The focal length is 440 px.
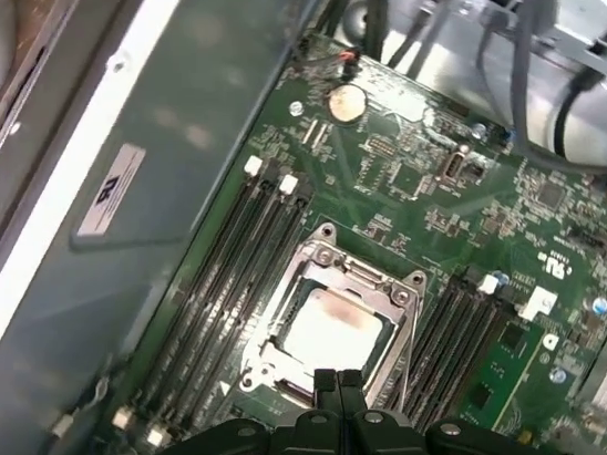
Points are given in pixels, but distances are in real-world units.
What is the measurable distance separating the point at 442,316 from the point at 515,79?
0.124 metres

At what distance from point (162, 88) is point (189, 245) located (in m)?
0.127

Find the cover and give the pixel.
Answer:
(372, 270)

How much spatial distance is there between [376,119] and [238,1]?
113 millimetres

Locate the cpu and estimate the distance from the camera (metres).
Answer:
(331, 331), 0.233 metres

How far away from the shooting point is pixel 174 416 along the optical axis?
0.785ft

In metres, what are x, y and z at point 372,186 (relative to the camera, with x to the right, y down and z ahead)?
(0.038, -0.022, 0.240)

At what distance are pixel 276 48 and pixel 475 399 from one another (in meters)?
0.204

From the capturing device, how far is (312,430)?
109 mm

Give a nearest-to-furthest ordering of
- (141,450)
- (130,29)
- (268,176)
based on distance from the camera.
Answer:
(130,29) → (268,176) → (141,450)

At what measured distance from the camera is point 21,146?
0.093 meters

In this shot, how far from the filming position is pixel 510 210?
0.780 feet

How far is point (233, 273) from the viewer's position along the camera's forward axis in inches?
9.46

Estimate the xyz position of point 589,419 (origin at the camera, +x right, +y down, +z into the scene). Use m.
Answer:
(0.156, 0.105, 0.236)

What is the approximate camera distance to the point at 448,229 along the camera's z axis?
23.9 centimetres

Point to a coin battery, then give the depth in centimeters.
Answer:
(345,102), 23.4 centimeters

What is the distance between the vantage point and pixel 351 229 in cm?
24.0

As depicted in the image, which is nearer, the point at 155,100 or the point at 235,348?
the point at 155,100

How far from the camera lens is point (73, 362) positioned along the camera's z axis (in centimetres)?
18.0

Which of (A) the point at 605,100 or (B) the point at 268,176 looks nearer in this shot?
(B) the point at 268,176
